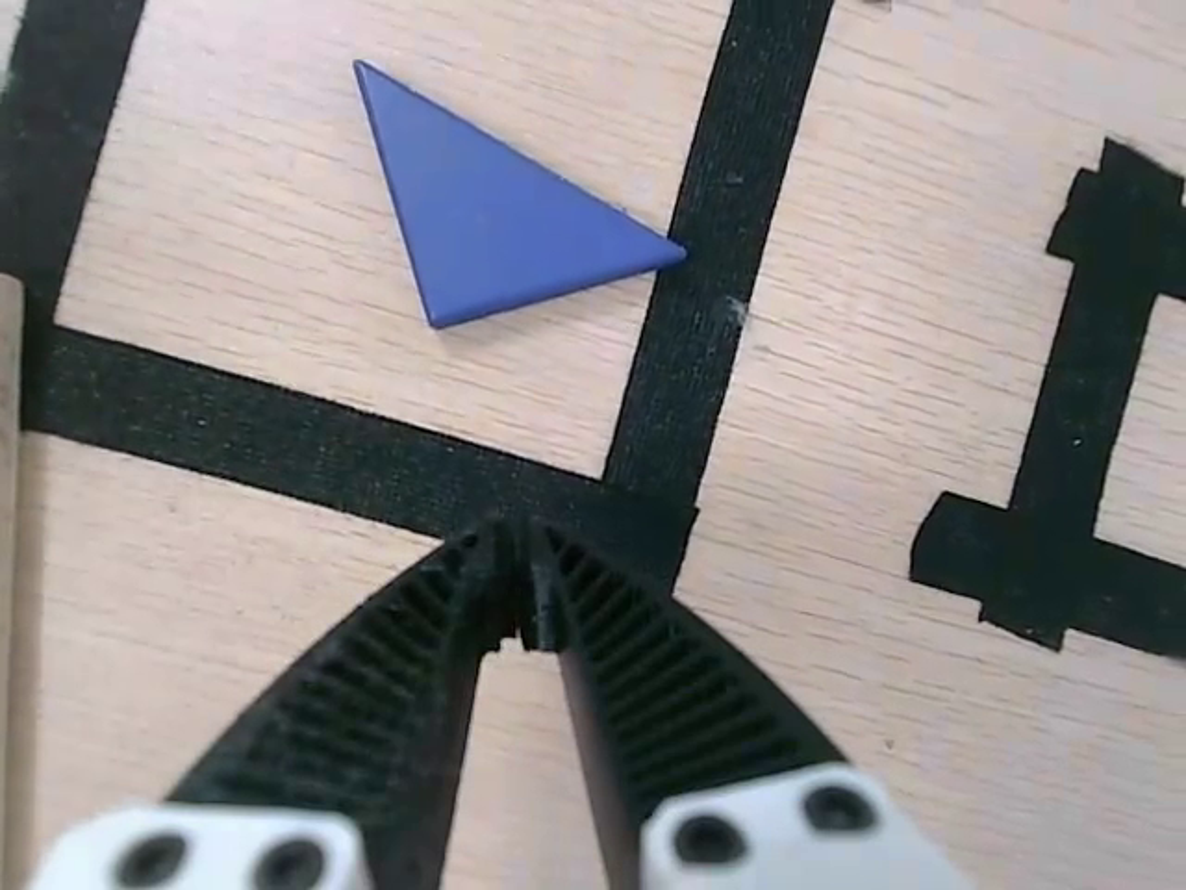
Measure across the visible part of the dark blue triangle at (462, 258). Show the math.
Real size ≈ 3.3 cm
Edge pixels: (427, 319), (523, 154)
Size in pixels = sqrt((523 - 427)^2 + (319 - 154)^2) = 191 px
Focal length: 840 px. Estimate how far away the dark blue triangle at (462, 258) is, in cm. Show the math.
Distance from the camera = focal length * real size / size in pixels = 840 * 3.3 / 191 = 14.5 cm
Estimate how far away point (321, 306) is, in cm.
15.2
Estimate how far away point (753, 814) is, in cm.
7.5
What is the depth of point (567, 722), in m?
0.157
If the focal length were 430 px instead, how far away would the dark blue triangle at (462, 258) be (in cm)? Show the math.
Distance from the camera = focal length * real size / size in pixels = 430 * 3.3 / 191 = 7.4 cm
